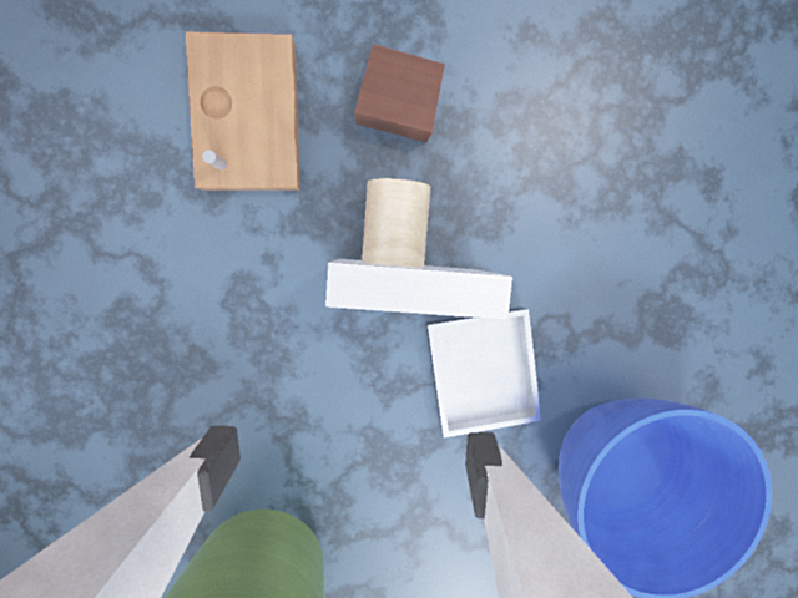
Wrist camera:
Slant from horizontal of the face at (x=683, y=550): 78 degrees
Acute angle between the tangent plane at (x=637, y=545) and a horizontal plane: 72 degrees
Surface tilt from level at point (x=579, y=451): 80 degrees
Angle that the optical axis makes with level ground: 82 degrees
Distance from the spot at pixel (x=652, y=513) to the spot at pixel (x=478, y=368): 15 centimetres
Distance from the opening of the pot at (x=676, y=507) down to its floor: 6 centimetres
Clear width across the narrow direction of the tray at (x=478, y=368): 6 centimetres
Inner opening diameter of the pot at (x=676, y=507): 10 centimetres
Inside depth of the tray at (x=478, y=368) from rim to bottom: 1 centimetre
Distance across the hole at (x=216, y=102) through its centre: 2 centimetres
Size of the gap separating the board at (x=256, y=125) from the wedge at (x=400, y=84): 3 centimetres
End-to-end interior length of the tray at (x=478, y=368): 7 centimetres
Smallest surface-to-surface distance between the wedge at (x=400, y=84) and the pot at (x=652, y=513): 19 centimetres
